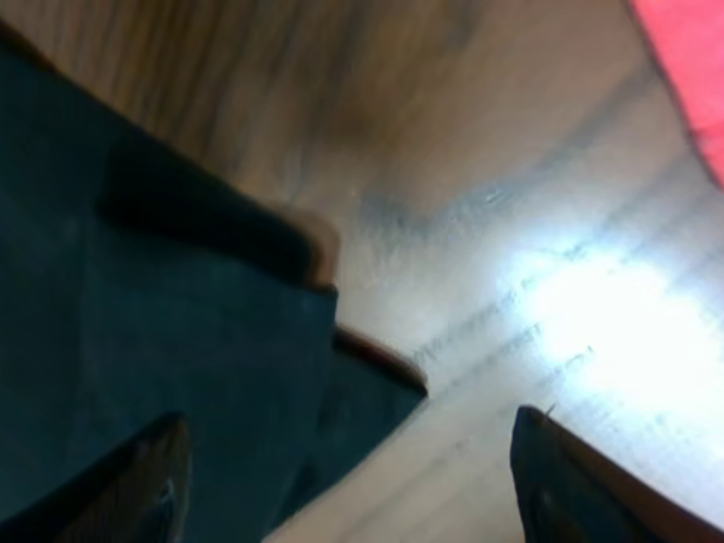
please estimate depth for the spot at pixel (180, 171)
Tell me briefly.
Maybe 13.6 cm.
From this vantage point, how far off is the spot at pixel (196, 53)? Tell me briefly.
Somewhere near 12.3 cm.
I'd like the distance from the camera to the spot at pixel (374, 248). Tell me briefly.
Roughly 14.1 cm.
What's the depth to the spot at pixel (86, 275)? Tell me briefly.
15.0 cm from the camera.
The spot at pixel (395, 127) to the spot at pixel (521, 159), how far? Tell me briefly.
About 3.3 cm apart.
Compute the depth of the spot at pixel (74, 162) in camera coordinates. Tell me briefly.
It's about 13.8 cm away.
